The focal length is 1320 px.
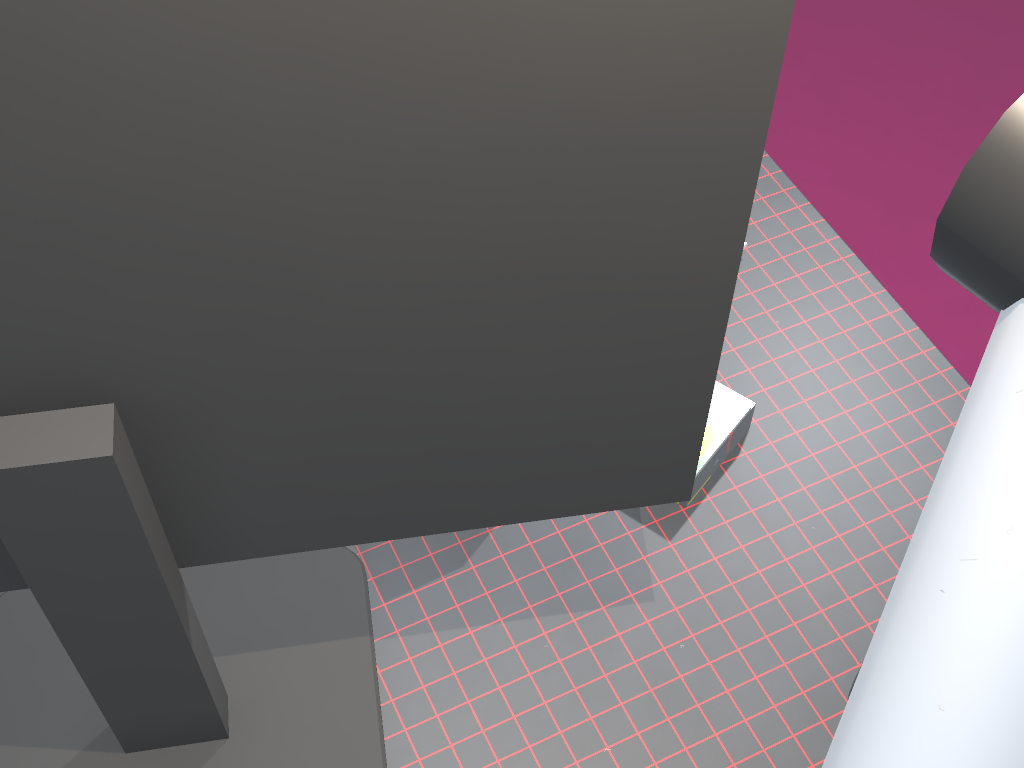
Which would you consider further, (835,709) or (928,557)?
(835,709)

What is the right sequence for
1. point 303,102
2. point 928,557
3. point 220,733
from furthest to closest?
point 220,733 > point 303,102 > point 928,557

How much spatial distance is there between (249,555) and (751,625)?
0.307 m

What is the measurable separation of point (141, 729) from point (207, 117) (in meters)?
0.393

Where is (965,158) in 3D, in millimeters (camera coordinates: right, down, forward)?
(723, -360, 2108)

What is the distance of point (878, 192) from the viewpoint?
81.07 inches

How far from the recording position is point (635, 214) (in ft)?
1.575

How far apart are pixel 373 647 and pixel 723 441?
0.246 metres

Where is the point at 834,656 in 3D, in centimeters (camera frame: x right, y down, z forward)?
(18.5, 15.6, 75.7)

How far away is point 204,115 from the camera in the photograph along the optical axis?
1.358 ft

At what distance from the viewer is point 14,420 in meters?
0.510

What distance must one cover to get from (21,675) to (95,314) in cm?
34.3

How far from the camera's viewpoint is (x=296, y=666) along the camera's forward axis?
740 millimetres

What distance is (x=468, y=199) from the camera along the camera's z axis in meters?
0.461

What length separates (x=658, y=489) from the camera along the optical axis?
0.633 meters

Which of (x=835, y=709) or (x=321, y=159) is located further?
(x=835, y=709)

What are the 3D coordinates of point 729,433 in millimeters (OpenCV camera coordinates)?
(134, 31, 816)

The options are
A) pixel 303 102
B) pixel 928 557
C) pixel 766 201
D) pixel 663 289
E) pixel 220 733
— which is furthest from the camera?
pixel 766 201

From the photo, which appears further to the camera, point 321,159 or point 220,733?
point 220,733

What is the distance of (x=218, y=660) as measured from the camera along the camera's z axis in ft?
2.435

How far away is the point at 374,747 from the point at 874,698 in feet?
1.373

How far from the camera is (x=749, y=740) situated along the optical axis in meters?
0.726

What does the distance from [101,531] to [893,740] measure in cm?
33.5
